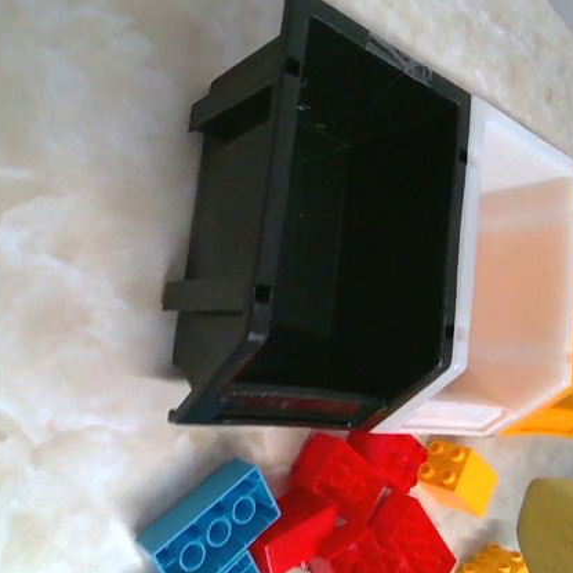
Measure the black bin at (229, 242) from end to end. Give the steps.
Real size ≈ 18.7 cm
Endpoints: (302, 427), (353, 20)
Size in the image = √((353 − 302)² + (427 − 20)²) = 410 px
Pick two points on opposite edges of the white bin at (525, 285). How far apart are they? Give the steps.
Real size ≈ 18.4 cm
Endpoints: (466, 434), (559, 151)
Size in the image = √((559 − 466)² + (434 − 151)²) = 298 px
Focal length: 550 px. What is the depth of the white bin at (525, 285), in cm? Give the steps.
Depth = focal length × real size ÷ size in the image = 550 × 18.4 ÷ 298 = 34.0 cm
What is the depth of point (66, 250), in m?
0.238
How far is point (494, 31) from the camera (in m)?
0.432
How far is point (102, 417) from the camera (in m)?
0.245
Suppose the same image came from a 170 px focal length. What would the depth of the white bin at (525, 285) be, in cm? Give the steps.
Depth = focal length × real size ÷ size in the image = 170 × 18.4 ÷ 298 = 10.5 cm
